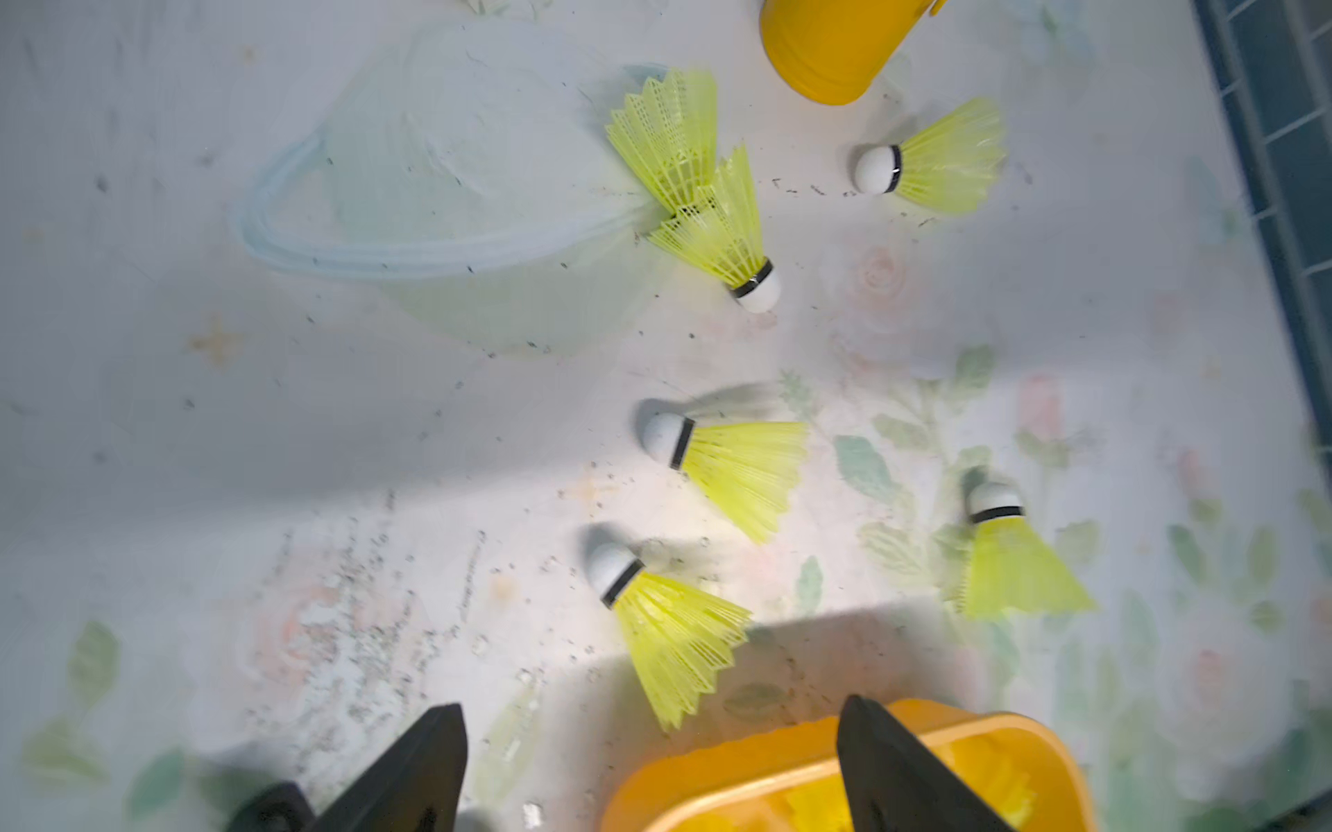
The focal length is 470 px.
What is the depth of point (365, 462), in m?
0.22
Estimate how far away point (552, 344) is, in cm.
25.4
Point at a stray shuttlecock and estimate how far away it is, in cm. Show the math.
Location: (941, 168)
Edges: (919, 132), (959, 213)
Size in pixels = sqrt((959 - 919)**2 + (213 - 132)**2) = 90 px
Physical size ~ 5.6 cm
Depth = focal length * physical size / size in pixels = 470 * 5.6 / 90 = 29.2 cm
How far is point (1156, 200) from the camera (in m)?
0.41
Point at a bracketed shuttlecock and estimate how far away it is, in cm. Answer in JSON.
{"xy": [663, 128], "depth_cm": 24.5}
